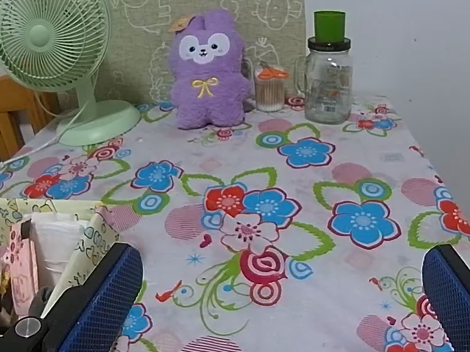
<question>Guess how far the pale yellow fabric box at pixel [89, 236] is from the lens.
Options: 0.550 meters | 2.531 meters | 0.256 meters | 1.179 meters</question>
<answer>0.256 meters</answer>
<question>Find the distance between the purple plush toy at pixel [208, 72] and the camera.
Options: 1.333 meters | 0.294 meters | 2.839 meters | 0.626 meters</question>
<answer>0.626 meters</answer>
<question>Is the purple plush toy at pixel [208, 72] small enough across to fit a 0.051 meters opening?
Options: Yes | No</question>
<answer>No</answer>
